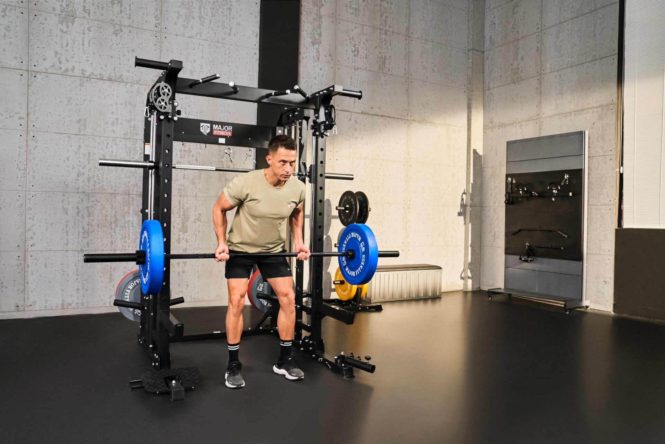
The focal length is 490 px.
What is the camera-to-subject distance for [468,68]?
7.20 metres

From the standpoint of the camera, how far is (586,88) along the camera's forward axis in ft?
19.4

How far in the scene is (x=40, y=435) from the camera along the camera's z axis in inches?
89.6

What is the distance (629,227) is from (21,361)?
5.85m

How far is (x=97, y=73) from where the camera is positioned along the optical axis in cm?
491

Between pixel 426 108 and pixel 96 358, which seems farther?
pixel 426 108

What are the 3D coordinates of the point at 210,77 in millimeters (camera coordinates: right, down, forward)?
(-786, -927, 3178)

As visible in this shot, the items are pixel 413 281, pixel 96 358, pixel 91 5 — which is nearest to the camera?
pixel 96 358

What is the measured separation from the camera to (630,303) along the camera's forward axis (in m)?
5.41

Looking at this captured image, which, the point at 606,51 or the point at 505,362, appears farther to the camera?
the point at 606,51

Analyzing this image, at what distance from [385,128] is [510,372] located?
12.6ft

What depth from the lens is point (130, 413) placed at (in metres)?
2.57

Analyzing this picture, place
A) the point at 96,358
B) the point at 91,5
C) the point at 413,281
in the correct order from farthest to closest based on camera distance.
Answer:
the point at 413,281
the point at 91,5
the point at 96,358

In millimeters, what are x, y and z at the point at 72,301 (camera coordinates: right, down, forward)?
(-2559, 785, 4879)

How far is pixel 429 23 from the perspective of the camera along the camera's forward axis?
6.84 metres

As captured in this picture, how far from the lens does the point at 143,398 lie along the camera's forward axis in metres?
2.80

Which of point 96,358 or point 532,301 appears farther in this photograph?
point 532,301

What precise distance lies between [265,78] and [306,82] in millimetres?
540

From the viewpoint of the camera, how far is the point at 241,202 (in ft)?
10.2

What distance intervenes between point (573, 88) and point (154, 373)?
5646 mm

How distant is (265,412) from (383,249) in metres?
3.94

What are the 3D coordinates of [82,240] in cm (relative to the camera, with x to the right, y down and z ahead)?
(-247, 18, 488)

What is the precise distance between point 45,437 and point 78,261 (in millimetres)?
2933
